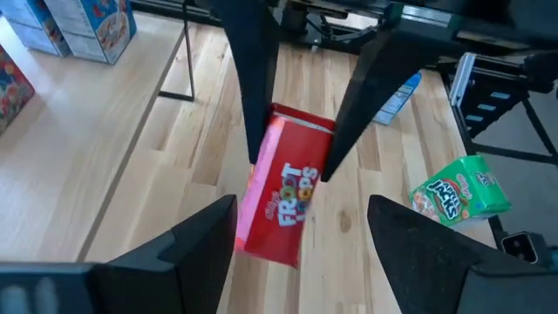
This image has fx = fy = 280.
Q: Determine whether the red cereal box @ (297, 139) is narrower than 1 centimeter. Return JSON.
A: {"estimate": false}
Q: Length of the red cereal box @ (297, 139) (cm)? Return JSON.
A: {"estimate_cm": 7.0}
